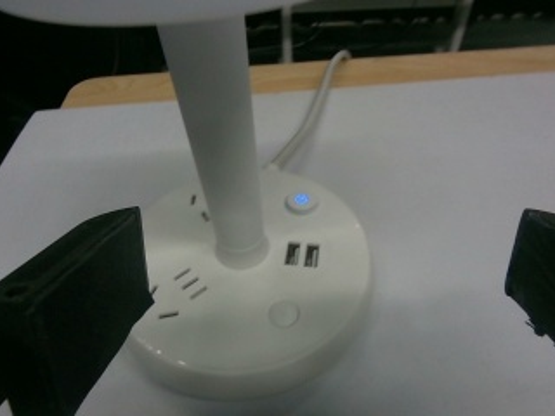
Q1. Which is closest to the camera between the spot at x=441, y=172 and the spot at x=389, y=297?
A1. The spot at x=389, y=297

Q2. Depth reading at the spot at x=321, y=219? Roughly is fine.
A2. Approx. 18 centimeters

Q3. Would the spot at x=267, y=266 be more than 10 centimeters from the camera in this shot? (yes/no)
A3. Yes

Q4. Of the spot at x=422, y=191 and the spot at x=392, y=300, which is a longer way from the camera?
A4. The spot at x=422, y=191

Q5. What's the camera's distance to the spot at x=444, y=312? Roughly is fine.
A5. Approx. 18 centimeters

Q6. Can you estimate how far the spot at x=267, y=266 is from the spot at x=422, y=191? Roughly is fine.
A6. Approx. 12 centimeters

